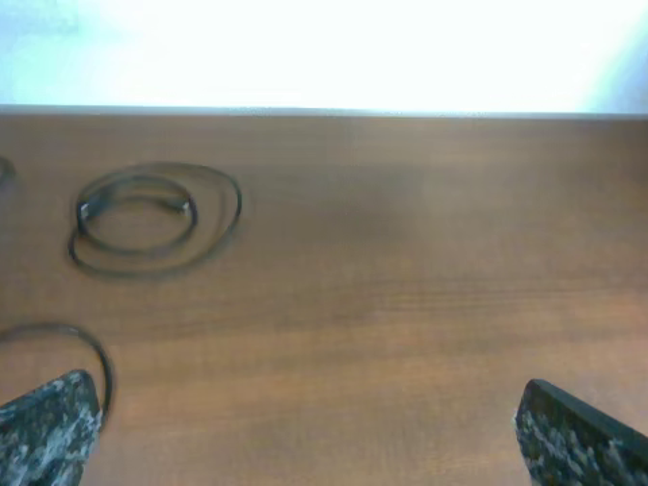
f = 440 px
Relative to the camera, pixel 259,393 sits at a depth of 44 centimeters.
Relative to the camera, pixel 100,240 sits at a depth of 53 centimeters.
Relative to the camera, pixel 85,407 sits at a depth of 9 centimeters.
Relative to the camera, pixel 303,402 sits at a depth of 44 centimeters.
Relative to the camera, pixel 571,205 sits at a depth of 70 centimeters.
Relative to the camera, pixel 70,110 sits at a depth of 68 centimeters.
